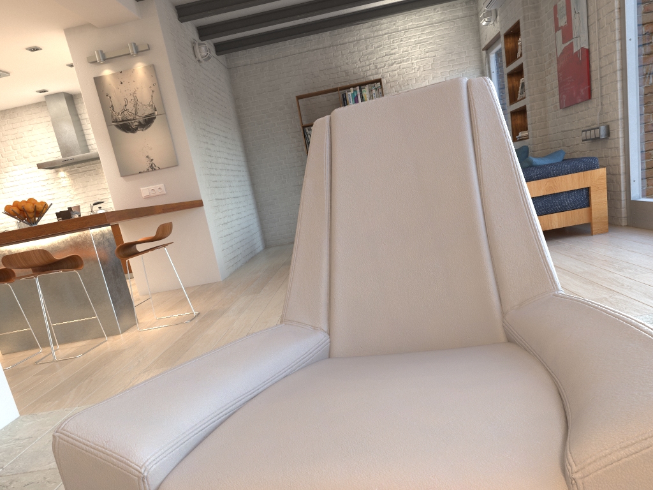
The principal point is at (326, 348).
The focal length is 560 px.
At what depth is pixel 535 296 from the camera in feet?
3.89

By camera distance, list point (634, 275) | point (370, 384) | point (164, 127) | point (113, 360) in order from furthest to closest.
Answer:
point (164, 127)
point (113, 360)
point (634, 275)
point (370, 384)

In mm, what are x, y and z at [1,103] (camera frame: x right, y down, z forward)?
(-4761, -3588, 8146)

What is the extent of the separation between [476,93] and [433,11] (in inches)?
336

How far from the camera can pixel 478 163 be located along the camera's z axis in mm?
1260

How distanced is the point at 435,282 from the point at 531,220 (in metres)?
0.24

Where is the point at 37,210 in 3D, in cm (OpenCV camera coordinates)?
(-220, -105, 422)

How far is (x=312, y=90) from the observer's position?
28.9 ft

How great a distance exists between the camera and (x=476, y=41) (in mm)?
8494

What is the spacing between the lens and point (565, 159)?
16.2 feet

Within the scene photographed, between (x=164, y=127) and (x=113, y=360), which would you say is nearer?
(x=113, y=360)

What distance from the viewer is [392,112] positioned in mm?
1355

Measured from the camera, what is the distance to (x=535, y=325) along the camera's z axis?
1098 mm

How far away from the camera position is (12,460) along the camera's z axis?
7.38ft

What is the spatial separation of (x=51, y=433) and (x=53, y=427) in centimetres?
9

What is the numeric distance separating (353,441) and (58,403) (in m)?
2.49

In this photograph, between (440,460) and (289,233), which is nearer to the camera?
(440,460)

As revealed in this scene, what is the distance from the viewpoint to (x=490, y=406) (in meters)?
0.89

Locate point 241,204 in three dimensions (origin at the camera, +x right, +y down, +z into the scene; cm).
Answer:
(-124, -210, 812)

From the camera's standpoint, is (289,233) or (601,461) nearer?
(601,461)

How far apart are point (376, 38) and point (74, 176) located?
17.0 ft

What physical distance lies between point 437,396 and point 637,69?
4.69 metres

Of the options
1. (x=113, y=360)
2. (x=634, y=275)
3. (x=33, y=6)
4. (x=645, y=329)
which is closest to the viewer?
(x=645, y=329)
